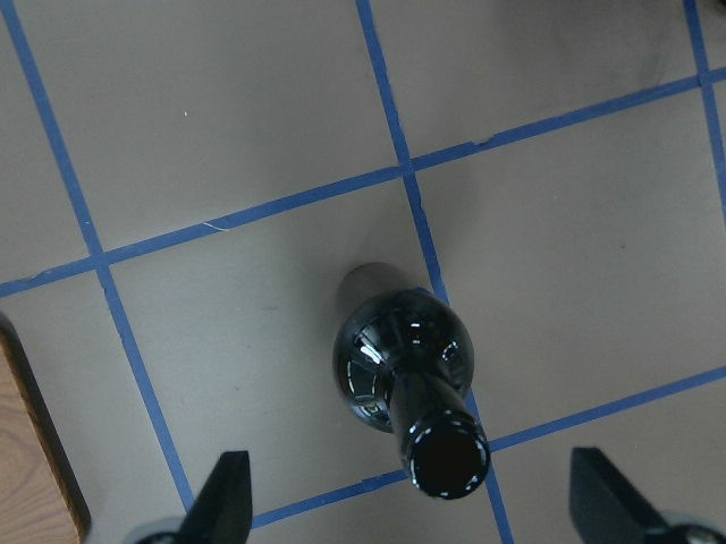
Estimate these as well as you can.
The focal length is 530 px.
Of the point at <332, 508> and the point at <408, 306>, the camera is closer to the point at <408, 306>.
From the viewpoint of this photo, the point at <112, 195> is 38.8cm away.
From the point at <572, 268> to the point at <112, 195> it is 35.7cm.
